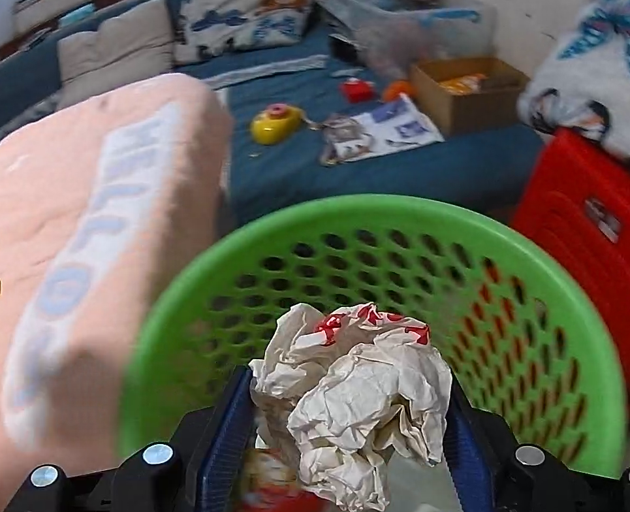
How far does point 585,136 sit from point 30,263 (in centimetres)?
58.3

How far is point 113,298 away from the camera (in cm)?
24.3

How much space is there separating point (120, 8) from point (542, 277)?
2.069 meters

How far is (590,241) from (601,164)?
0.295 feet

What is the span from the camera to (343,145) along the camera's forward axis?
0.863m

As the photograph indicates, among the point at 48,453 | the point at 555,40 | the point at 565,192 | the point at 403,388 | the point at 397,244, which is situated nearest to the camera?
the point at 403,388

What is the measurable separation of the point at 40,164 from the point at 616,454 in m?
0.606

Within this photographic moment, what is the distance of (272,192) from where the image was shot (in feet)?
2.611

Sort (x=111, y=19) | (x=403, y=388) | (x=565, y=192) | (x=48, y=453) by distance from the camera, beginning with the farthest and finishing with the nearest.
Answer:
(x=111, y=19) > (x=565, y=192) > (x=48, y=453) > (x=403, y=388)

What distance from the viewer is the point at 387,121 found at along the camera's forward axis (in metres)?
0.896

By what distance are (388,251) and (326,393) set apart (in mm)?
208

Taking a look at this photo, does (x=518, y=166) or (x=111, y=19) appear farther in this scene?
(x=111, y=19)

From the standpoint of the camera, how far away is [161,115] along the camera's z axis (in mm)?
432

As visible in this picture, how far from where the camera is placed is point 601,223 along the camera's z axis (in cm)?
35.2

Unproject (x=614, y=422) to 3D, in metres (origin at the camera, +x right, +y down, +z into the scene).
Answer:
(0.145, 0.080, 0.143)

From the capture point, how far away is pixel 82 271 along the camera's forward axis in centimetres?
26.6

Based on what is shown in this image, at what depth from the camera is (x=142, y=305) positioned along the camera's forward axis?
0.785 ft

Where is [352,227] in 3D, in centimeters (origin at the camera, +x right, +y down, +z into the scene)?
(2.6, -2.0, 27.9)

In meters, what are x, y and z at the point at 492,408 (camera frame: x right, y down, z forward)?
(0.146, 0.125, 0.291)

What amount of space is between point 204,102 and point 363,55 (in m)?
0.833

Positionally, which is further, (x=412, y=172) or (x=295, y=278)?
(x=412, y=172)

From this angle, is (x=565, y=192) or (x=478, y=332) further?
(x=565, y=192)

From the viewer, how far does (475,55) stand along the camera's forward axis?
0.938 metres
